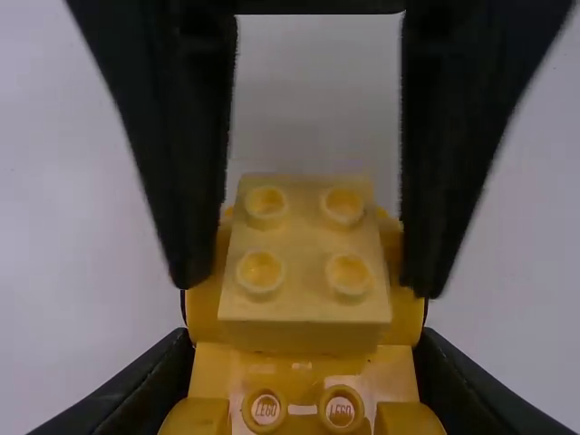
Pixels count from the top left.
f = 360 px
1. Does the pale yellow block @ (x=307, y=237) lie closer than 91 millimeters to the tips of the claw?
yep
